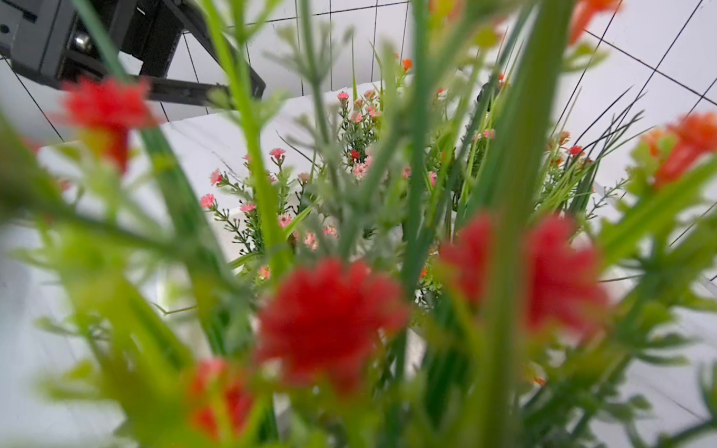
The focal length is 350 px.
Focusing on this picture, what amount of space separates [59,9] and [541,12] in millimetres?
186

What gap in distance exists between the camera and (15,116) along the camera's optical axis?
0.487 metres

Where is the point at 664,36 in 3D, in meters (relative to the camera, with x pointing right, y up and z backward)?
(0.341, 0.195, -0.383)

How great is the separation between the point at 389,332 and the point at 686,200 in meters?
0.041

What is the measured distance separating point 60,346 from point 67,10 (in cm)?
28.9

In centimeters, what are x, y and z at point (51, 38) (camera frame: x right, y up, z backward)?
(-12.3, 7.0, -14.5)

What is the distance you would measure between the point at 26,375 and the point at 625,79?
2.247 ft

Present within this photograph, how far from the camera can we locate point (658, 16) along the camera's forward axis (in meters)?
0.384

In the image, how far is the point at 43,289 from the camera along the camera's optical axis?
1.156ft

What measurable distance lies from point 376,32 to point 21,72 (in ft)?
1.777

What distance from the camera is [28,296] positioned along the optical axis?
348 millimetres

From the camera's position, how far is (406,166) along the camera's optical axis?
5.8cm

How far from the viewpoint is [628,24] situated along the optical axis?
0.413 metres

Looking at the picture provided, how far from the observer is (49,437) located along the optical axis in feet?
0.899

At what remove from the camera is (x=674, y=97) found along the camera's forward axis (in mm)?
387

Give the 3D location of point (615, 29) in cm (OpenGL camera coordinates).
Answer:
(31.7, 22.4, -42.6)

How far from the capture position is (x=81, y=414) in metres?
0.285

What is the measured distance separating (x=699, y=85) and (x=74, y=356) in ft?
2.155
